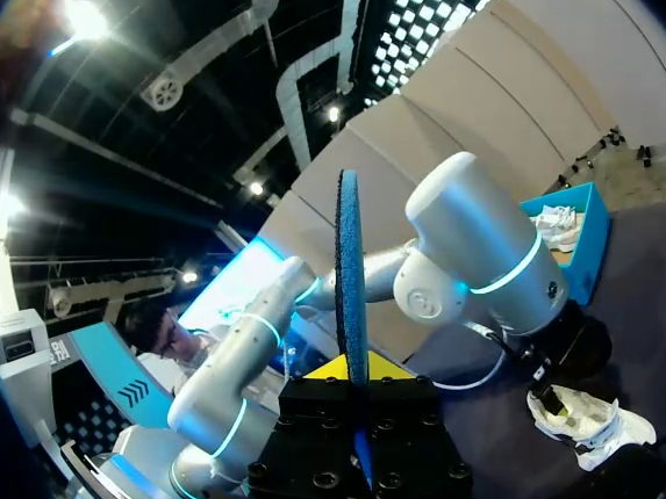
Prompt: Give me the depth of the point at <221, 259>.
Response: ~632.3 cm

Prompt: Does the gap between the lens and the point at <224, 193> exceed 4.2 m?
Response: yes

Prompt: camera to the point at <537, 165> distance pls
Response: ~170.2 cm

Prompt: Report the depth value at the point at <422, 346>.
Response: ~87.8 cm

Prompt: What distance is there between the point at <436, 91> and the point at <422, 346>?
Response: ~222.7 cm

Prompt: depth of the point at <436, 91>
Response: ~182.9 cm

